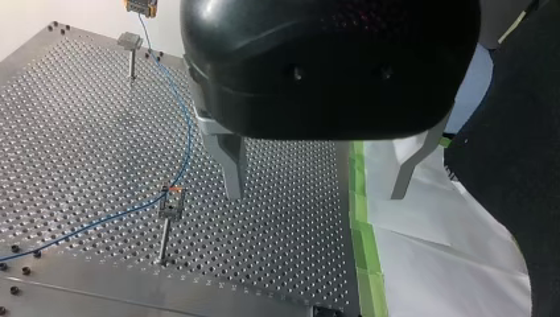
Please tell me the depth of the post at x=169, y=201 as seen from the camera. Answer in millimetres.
539 mm
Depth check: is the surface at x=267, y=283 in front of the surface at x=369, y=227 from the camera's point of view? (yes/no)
Yes
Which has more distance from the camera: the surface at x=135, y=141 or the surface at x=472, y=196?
The surface at x=472, y=196
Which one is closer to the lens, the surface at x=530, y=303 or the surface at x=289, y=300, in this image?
The surface at x=289, y=300
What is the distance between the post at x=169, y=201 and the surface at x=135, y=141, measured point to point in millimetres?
317 mm
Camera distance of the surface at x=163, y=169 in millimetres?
770 mm
